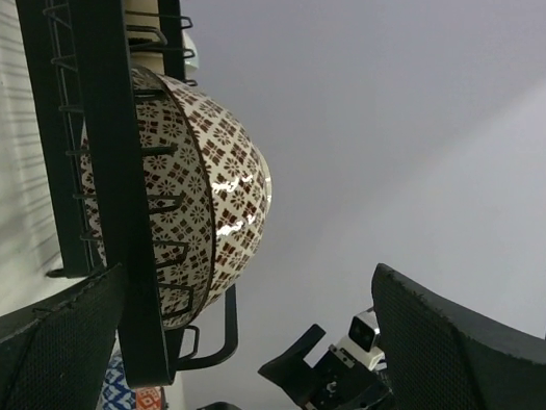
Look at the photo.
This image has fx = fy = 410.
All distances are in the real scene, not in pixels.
> distance pixel 440,220 and pixel 52,339
Tell me briefly.
Straight-line distance, pixel 440,220 to pixel 52,339: 93.1 cm.
> Let me check the distance from pixel 378,359 to pixel 535,303. Use a full sentence.
Taking depth into account, pixel 378,359 and pixel 535,303 are 69.3 cm apart.
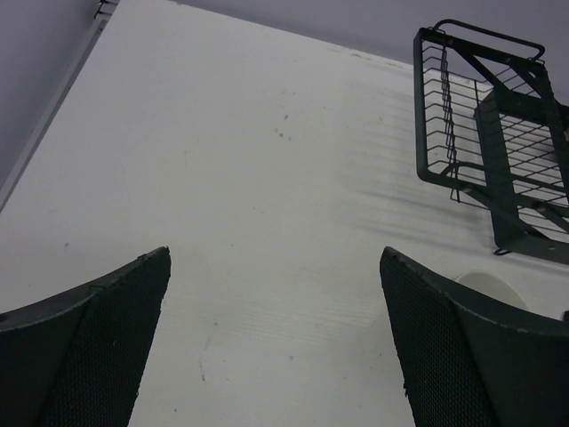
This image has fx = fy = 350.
> distance pixel 57,250 and pixel 532,374
Tell me briefly.
Straight-line distance, pixel 57,250 to pixel 532,374: 45.2 cm.
> Let me check the distance from pixel 312,74 to pixel 416,176. Use a full sentence.
Taking depth into account, pixel 312,74 and pixel 416,176 are 24.9 cm apart.
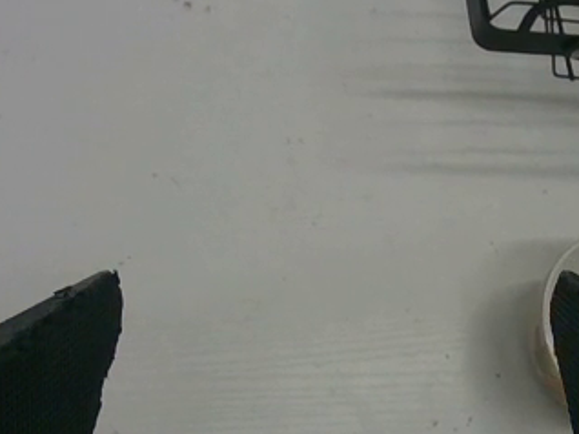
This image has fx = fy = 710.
> distance pixel 8,135 and pixel 20,258
Tell me briefly.
Straight-line distance, pixel 8,135 to pixel 20,258: 8.0 cm.
> Let me check the distance from pixel 301,289 to pixel 485,20. Use a full sentence.
Taking depth into account, pixel 301,289 and pixel 485,20 are 18.5 cm apart.
